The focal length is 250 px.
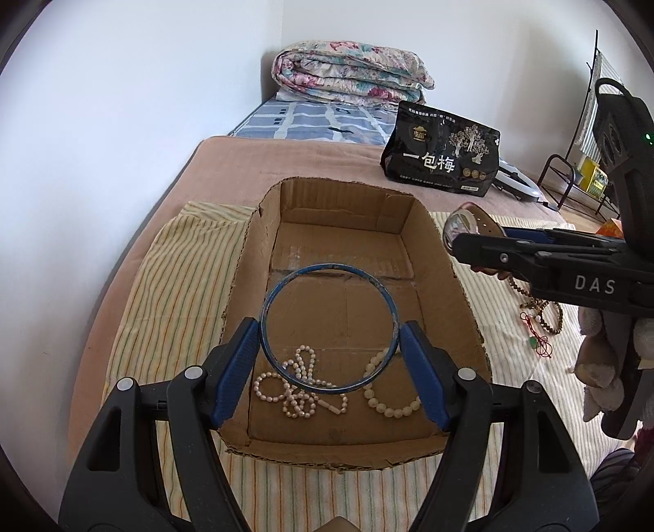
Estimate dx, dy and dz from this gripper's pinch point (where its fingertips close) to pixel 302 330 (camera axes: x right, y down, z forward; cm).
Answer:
(-2.2, 2.7, 7.8)

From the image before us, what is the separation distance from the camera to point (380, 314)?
0.748ft

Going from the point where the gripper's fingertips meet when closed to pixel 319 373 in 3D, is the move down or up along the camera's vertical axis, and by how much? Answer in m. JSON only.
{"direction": "down", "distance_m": 0.054}

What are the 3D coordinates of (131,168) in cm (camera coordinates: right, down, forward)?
(-27.3, -12.4, 25.3)

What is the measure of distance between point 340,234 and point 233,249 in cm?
12.5

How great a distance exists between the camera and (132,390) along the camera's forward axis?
0.181 ft

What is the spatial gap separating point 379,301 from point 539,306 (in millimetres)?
244

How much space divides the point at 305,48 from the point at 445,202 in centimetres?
89.5

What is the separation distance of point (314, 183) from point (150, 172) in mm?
268

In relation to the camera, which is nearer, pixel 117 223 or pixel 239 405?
pixel 239 405

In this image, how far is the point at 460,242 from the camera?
0.137 m

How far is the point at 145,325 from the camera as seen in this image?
188mm

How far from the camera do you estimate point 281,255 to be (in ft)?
0.858

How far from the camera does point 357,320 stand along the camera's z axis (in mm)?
222

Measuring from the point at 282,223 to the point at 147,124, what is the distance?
0.268m

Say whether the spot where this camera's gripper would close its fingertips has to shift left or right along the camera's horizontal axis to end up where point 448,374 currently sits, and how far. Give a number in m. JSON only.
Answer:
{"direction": "right", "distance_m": 0.041}

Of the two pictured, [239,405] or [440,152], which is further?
[440,152]

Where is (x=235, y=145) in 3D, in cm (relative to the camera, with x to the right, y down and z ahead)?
(-19.5, -23.9, 47.0)

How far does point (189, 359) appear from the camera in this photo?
0.176 meters

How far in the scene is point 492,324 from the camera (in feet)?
0.756

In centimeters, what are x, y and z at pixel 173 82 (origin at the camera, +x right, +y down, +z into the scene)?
(-26.7, -30.1, 29.2)

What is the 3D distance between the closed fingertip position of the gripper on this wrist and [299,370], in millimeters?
71

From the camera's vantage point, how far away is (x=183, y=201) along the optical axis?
327mm

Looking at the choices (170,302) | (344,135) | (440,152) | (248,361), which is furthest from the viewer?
(344,135)

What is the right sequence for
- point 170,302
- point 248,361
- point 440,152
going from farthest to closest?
point 440,152 > point 170,302 > point 248,361

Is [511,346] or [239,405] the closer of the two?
[239,405]

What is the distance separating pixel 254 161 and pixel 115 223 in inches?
10.89
